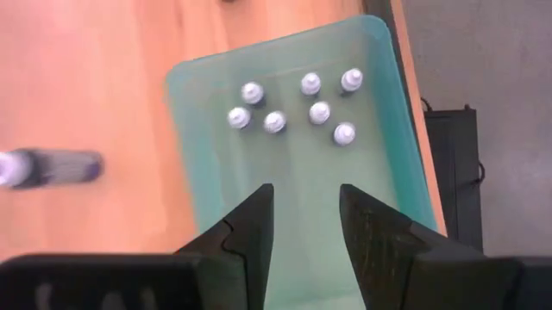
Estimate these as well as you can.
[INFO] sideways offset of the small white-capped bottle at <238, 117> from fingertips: Left 43 mm
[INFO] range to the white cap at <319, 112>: 245 mm
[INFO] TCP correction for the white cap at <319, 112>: Right 28 mm / up 4 mm
